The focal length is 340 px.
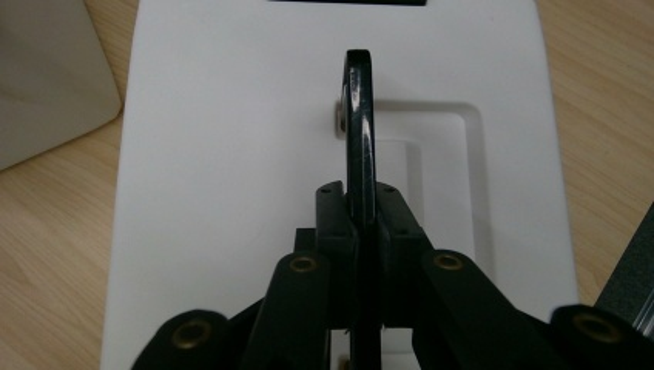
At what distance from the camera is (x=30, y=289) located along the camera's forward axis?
236 millimetres

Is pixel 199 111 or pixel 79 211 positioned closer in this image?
pixel 199 111

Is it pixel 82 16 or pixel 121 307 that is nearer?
pixel 121 307

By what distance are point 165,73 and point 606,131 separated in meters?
0.290

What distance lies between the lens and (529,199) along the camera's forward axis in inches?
4.45

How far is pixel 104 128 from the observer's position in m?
0.251

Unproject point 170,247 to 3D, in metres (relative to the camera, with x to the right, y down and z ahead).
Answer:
(-0.049, 0.020, 0.106)

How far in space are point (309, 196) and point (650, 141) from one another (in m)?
0.274

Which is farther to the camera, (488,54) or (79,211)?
(79,211)

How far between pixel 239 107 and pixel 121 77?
19.6 centimetres

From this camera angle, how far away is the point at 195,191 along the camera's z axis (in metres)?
0.111

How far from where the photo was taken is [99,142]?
250 millimetres

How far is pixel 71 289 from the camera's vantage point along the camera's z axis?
9.27 inches

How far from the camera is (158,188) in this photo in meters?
0.109

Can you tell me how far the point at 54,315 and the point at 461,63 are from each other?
298mm

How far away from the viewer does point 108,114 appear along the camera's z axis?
0.242 meters

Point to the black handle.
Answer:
[358, 116]

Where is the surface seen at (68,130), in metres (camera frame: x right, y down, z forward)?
(-0.182, -0.038, 0.235)
